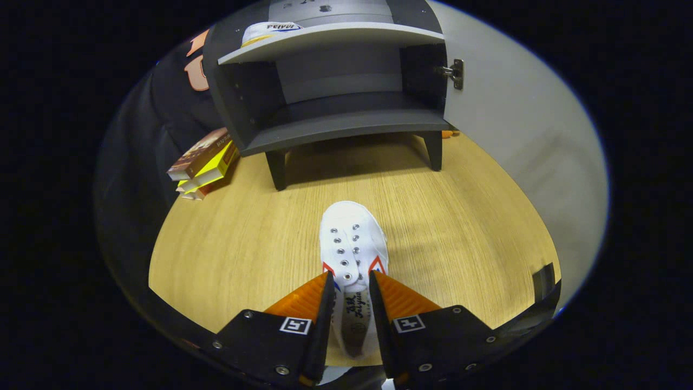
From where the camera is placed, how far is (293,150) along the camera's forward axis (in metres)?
0.430

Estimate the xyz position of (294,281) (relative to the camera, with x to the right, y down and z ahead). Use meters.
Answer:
(-0.080, 0.130, 0.219)

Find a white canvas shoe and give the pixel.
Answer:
[353, 246]

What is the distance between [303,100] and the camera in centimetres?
42.2

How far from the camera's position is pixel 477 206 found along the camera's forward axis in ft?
0.844

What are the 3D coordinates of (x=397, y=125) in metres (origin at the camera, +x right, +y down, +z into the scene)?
(0.070, -0.132, 0.238)

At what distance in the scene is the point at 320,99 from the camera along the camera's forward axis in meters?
0.396

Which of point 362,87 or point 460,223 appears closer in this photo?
point 460,223

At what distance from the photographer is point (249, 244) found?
0.877 ft

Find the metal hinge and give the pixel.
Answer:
(453, 73)

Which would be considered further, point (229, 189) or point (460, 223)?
point (229, 189)

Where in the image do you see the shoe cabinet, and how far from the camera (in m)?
(335, 124), 0.255 m

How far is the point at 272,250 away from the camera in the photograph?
0.840ft

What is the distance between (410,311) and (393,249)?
0.159 metres

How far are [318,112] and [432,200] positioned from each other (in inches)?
11.53

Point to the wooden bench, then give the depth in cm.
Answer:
[227, 249], 26.4 cm

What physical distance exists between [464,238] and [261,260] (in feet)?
1.049

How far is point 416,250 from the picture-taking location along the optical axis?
0.751 feet

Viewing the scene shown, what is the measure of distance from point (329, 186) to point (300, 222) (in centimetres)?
9.5

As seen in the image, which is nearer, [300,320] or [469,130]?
[300,320]

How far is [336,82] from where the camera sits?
0.393 metres
